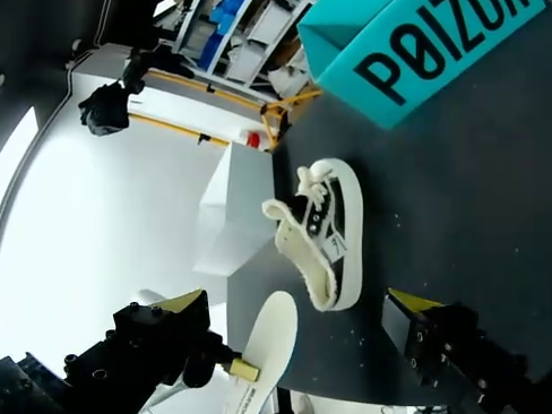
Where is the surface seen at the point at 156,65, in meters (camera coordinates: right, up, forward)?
(-1.088, 1.251, 1.661)

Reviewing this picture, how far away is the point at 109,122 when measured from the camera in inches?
47.24

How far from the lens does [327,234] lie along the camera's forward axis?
13.26 inches

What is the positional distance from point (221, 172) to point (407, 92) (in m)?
0.656

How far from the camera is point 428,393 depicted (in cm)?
17.8

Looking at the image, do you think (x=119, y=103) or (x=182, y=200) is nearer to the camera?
(x=119, y=103)

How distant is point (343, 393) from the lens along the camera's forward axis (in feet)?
0.950

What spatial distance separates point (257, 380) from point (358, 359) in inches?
6.02

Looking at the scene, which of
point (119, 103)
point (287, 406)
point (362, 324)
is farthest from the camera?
point (287, 406)

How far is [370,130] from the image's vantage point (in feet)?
1.276

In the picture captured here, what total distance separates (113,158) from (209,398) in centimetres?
201.8

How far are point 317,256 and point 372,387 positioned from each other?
0.219 m

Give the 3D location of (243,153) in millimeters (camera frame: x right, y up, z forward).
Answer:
(-97, 160, 697)

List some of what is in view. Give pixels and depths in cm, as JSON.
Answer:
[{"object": "shoe", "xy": [327, 231], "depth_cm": 33.9}, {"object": "insole", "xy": [262, 361], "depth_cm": 28.2}]

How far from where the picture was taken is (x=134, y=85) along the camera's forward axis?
1600 millimetres

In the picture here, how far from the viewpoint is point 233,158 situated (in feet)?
2.179

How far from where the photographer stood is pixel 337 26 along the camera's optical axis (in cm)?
41.3

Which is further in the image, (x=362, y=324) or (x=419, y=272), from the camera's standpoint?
(x=362, y=324)
